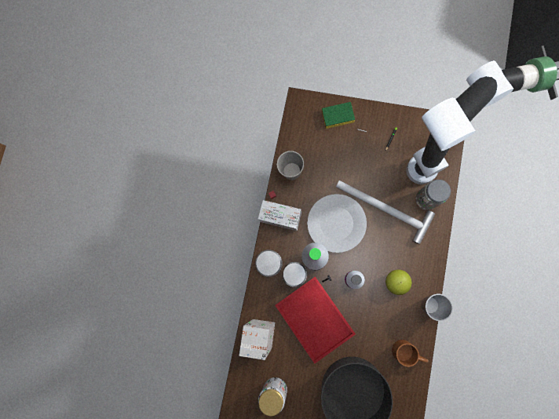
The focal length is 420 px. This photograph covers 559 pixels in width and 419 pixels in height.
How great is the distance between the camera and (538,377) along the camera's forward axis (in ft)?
6.139

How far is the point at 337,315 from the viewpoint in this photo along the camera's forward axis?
4.401 feet

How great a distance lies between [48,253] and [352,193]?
5.319 ft

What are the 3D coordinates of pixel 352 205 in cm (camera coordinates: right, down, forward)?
(24.0, -1.4, 138.4)

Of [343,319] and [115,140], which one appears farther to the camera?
[115,140]

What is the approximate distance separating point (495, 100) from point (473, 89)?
125 mm

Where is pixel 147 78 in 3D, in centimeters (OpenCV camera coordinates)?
(-70.3, -69.9, 225.3)

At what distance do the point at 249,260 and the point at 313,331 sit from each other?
77.2cm

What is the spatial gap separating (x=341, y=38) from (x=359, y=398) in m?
1.726

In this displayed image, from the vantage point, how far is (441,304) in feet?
4.246

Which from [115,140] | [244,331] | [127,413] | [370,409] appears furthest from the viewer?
[115,140]

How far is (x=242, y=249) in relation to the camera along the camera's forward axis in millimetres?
2067

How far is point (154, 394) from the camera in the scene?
6.533 feet

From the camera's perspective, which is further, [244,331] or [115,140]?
[115,140]

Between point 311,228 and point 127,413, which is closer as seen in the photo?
point 311,228

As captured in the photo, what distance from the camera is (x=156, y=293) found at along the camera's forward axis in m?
2.066

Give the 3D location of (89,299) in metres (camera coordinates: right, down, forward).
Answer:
(-0.935, 0.442, 2.088)

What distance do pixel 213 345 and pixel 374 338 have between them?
945 mm

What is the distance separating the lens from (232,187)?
2.120 metres

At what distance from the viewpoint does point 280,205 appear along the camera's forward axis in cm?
134.2

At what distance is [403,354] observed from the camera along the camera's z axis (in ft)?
4.286

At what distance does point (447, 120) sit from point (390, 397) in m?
0.797

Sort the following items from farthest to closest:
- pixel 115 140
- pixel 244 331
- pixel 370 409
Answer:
pixel 115 140
pixel 370 409
pixel 244 331
